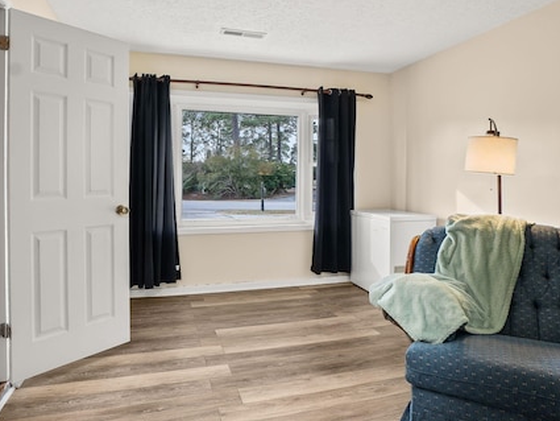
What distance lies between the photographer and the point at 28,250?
2.18m

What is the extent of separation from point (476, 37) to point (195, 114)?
265 centimetres

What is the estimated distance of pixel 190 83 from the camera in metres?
3.73

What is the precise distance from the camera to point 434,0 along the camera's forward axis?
2.60 m

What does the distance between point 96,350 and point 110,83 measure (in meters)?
1.74

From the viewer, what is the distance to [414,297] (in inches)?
69.4

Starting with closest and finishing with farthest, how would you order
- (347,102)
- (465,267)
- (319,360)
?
(465,267) → (319,360) → (347,102)

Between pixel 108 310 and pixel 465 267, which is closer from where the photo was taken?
pixel 465 267

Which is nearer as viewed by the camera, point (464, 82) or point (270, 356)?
point (270, 356)

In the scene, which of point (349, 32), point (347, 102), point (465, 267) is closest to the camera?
point (465, 267)

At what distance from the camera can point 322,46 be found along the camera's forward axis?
3502 mm

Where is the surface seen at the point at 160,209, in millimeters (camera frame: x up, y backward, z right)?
(20, -3606, -1116)

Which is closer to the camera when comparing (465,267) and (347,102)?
(465,267)

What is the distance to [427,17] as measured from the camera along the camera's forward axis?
2.89 meters

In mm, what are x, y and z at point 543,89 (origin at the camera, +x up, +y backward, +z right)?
(854, -2755, 1836)

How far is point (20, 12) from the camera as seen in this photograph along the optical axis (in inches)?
79.8

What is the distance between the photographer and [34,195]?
7.16 ft

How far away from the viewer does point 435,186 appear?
3.84m

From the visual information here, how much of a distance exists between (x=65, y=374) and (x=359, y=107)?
11.8 feet

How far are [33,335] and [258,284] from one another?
2213 mm

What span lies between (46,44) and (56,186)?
0.82 metres

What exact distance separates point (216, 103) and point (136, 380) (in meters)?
2.63

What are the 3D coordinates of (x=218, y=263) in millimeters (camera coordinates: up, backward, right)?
(-522, -3987, -632)
